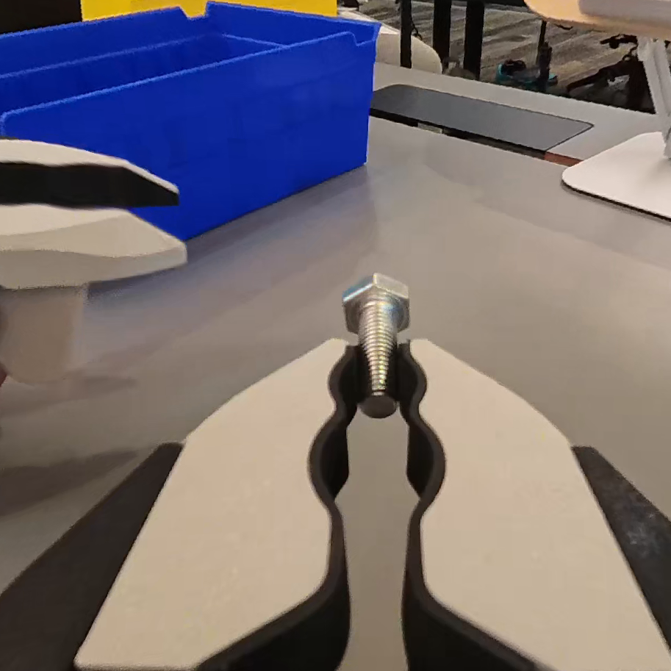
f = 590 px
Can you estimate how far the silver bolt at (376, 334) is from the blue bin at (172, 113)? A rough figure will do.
280 millimetres.
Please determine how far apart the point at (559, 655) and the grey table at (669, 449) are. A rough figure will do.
207 millimetres.
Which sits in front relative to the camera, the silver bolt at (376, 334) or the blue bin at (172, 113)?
The silver bolt.
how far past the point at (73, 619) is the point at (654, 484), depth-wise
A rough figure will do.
150 millimetres.
